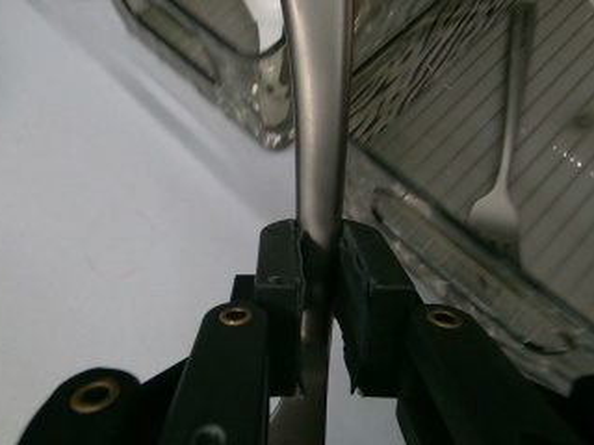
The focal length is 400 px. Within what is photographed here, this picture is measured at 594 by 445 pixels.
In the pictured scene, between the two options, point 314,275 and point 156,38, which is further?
point 156,38

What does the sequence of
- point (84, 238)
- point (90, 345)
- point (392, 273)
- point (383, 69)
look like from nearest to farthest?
point (392, 273) < point (383, 69) < point (90, 345) < point (84, 238)

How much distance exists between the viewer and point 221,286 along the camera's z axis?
0.205 metres

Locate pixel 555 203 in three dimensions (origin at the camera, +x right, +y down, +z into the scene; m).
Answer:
(0.130, -0.010, 0.210)

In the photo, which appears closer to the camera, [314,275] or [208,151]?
[314,275]

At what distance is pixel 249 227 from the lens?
8.45 inches

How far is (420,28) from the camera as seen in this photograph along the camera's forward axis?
167 mm

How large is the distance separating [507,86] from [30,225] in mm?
283

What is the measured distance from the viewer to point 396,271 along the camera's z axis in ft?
0.251

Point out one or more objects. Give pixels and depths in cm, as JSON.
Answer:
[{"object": "fork", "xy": [494, 214], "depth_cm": 20.9}]

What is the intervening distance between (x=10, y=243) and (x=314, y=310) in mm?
213

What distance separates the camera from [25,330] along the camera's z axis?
0.667 feet

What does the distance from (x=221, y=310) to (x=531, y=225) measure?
0.189 m

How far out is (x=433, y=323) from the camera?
0.222 ft

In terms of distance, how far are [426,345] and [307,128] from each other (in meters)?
0.047

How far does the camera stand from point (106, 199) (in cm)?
22.6

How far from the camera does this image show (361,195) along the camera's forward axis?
17.8 cm

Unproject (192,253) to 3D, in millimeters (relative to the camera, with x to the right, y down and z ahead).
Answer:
(-56, 16, 212)
